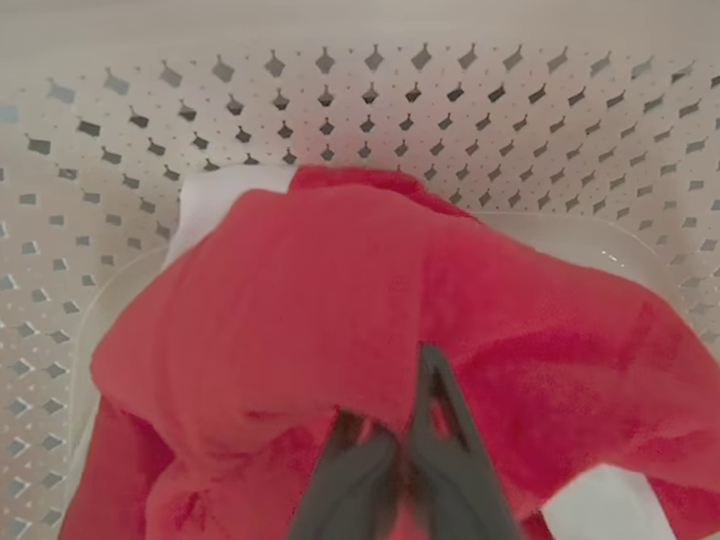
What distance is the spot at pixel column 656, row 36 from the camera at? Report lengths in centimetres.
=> 14.6 centimetres.
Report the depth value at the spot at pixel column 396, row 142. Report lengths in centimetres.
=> 18.8 centimetres.
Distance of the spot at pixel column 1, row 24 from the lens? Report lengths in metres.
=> 0.122 metres.
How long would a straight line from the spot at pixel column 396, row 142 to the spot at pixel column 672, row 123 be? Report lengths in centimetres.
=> 8.8 centimetres.
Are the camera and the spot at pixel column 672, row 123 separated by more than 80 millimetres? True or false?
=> True.
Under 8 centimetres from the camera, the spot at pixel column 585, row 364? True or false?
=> False.
